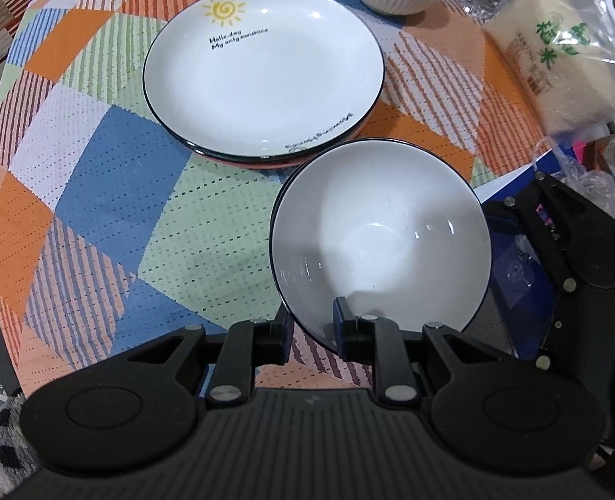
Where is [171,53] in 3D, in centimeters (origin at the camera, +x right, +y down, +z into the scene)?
(-12.1, -17.1, 20.2)

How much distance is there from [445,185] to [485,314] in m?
0.173

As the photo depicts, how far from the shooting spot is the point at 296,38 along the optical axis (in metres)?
0.234

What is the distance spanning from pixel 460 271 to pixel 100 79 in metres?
0.384

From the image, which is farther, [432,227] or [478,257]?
[432,227]

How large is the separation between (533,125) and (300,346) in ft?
1.293

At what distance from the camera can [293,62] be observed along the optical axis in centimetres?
23.3

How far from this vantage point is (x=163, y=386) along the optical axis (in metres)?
0.061

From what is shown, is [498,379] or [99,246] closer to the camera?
[498,379]

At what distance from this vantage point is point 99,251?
0.220m

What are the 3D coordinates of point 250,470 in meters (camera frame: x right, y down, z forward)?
(-0.010, 0.038, 0.041)

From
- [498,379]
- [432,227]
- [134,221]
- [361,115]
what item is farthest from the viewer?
[134,221]

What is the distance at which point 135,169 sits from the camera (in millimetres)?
231

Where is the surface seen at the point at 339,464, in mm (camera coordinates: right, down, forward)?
(5, 38, 43)

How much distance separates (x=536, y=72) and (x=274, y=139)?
336 mm

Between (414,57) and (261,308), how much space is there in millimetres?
312

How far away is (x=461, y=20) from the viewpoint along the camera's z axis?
0.970ft

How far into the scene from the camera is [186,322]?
8.85 inches

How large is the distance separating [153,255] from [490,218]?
24.7cm

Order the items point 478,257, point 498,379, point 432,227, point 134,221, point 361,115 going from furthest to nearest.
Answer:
1. point 134,221
2. point 361,115
3. point 432,227
4. point 478,257
5. point 498,379

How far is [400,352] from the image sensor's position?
81 mm

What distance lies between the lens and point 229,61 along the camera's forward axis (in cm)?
22.4

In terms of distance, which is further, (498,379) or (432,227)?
(432,227)
